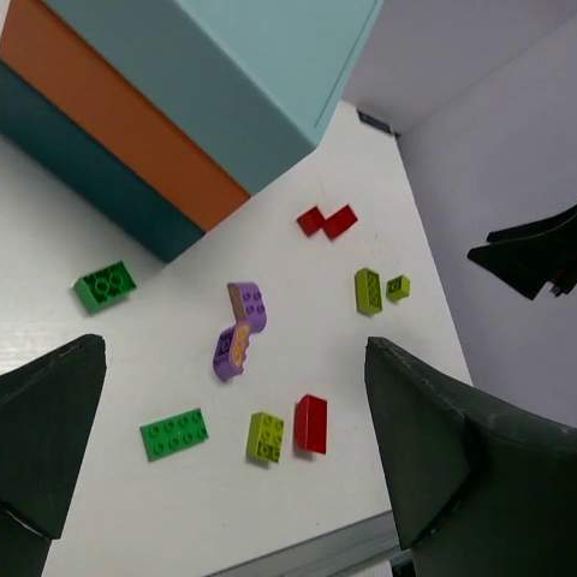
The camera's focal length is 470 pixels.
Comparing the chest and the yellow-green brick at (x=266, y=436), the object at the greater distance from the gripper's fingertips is the yellow-green brick.
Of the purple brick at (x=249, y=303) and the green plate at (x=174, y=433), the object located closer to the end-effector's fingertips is the green plate.
